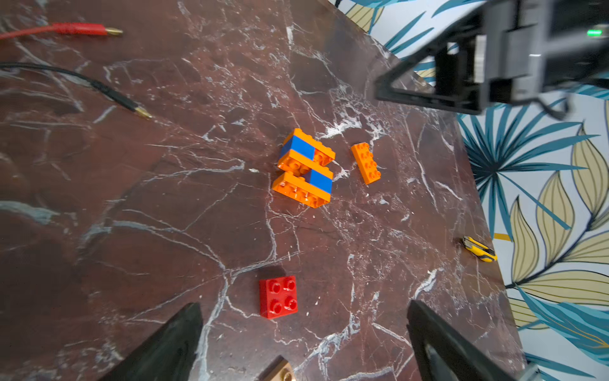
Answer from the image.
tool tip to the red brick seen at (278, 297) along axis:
0.075 m
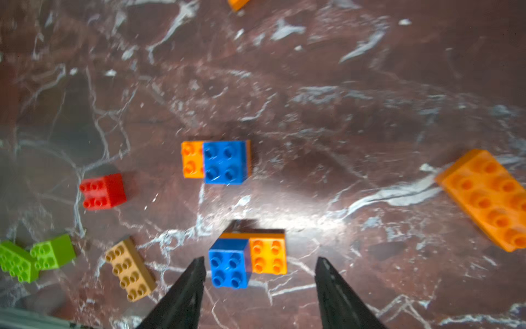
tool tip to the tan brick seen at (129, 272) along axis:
0.072 m
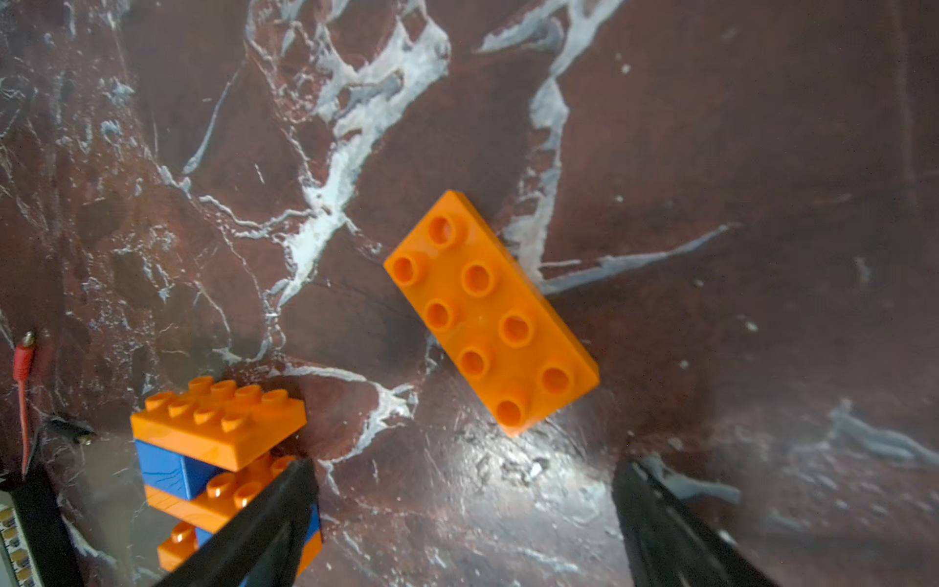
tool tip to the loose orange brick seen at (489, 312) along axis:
0.018 m
